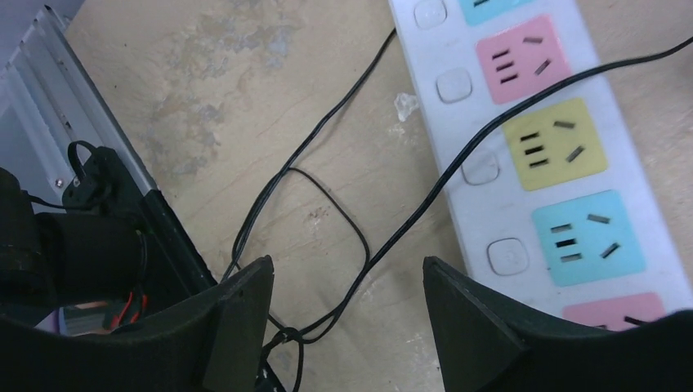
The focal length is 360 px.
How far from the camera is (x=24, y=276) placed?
0.576 feet

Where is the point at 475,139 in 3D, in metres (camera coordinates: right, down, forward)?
(0.056, -0.029, 0.163)

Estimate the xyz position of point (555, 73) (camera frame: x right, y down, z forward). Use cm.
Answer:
(8.8, -5.6, 15.4)

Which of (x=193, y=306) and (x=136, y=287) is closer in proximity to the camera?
(x=193, y=306)

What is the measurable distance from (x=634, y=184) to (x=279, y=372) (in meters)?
0.22

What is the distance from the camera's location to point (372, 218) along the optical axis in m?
0.21

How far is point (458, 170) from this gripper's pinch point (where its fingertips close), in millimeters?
68

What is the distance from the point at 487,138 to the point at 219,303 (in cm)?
13.2

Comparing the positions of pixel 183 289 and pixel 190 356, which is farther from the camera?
pixel 183 289

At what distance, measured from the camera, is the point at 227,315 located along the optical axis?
0.09 meters

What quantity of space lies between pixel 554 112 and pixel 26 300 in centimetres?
27.7

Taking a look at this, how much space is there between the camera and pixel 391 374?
20.0cm

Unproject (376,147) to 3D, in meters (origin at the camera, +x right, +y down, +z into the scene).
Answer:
(0.014, -0.033, 0.217)

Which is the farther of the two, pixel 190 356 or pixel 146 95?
pixel 146 95

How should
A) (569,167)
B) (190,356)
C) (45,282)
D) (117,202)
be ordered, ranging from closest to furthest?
(190,356)
(569,167)
(45,282)
(117,202)

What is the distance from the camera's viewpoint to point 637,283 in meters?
0.14

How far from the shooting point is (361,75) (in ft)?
0.74

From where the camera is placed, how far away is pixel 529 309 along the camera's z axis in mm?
90

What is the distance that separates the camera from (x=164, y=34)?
0.30 m

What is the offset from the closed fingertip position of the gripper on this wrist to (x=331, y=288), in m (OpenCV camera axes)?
(-0.012, 0.028, 0.071)

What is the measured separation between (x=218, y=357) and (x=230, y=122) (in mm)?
210

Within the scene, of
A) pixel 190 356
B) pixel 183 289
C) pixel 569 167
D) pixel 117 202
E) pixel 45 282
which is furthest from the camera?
pixel 117 202

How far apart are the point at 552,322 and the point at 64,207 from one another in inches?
14.82

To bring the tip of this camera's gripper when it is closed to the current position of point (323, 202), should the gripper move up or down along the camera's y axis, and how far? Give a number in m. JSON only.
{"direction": "up", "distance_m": 0.025}

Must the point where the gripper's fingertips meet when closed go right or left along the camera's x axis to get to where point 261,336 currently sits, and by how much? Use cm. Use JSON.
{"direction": "left", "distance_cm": 3.1}

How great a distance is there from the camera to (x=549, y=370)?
0.183 feet

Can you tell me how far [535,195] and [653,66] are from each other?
0.295 feet
